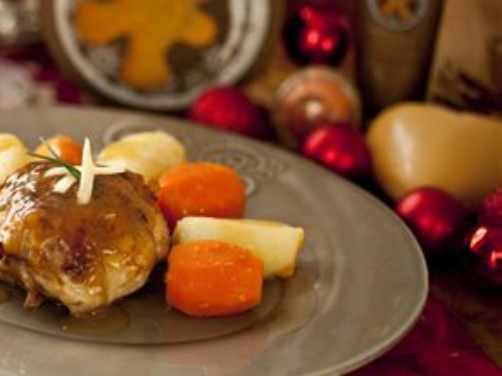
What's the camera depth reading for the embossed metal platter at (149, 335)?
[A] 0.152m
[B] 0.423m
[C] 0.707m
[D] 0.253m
C
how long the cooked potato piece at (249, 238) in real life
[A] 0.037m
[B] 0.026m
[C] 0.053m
C
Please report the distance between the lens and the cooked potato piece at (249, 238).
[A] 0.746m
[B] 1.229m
A
